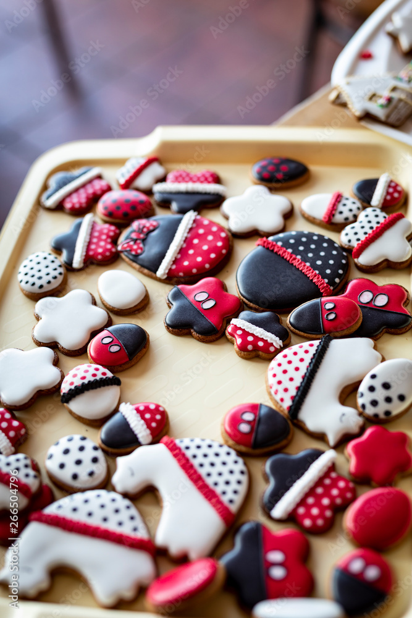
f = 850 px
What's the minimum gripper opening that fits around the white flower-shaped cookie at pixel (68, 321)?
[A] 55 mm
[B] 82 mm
[A]
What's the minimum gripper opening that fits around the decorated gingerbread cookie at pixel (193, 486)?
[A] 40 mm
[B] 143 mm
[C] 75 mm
[C]
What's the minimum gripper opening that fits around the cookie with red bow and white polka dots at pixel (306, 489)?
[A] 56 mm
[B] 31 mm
[A]
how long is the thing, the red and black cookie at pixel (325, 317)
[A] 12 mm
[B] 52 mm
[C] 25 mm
[B]
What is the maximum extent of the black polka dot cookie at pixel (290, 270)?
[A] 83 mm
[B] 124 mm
[A]
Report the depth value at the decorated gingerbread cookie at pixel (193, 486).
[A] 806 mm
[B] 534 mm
[B]
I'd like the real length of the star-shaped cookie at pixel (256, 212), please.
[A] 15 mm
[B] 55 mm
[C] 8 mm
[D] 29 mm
[B]
